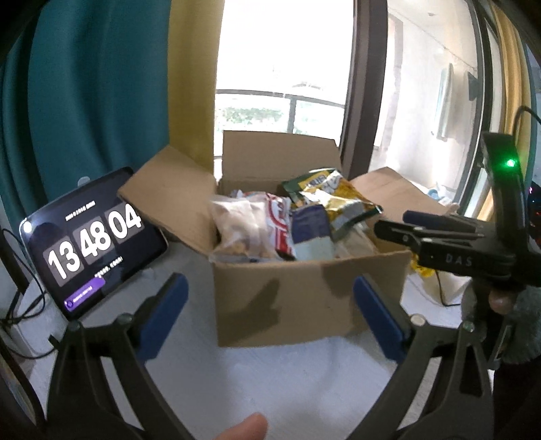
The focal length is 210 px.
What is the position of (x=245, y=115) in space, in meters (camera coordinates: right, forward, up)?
(-0.205, 1.636, 0.906)

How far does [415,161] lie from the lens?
177.2 cm

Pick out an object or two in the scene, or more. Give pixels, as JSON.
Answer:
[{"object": "tablet", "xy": [91, 246]}]

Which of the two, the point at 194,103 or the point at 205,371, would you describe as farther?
the point at 194,103

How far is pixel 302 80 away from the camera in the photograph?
1549mm

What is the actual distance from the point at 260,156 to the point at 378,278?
0.310m

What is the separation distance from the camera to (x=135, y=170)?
30.2cm

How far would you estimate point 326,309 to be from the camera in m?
0.217

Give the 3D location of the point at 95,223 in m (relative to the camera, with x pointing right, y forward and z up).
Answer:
(-0.275, 0.243, -0.005)

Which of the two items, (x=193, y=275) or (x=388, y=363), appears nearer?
(x=388, y=363)

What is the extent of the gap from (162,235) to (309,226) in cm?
25.8

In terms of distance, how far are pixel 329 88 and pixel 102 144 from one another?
1977 mm

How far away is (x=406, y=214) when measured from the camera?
212mm

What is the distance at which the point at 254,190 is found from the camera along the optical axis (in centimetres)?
40.1

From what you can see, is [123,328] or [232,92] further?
[232,92]

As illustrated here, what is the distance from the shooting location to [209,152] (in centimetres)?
34.7

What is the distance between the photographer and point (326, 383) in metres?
0.193

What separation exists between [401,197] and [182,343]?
0.425 meters
